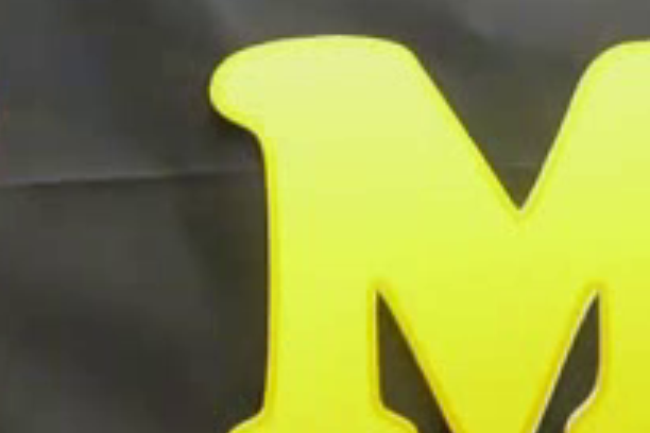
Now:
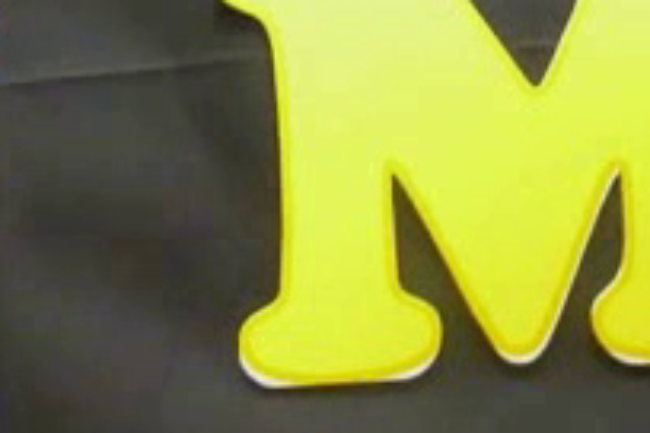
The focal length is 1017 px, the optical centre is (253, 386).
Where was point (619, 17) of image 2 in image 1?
[603, 139]
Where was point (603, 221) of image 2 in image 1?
[580, 342]
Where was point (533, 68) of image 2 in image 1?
[518, 189]
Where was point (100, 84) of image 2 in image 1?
[94, 189]
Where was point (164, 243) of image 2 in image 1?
[151, 352]
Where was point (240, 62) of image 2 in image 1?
[233, 174]
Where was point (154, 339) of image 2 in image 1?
out of view
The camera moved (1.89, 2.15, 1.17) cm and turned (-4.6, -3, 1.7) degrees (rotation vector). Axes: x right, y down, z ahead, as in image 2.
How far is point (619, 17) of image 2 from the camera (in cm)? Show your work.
Same point in image 1: (603, 139)
Lens distortion: too large to triangulate
Estimated depth ≈ 49.7 cm
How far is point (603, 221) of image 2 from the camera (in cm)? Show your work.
Same point in image 1: (580, 342)
Lens distortion: too large to triangulate
Estimated depth ≈ 50.9 cm
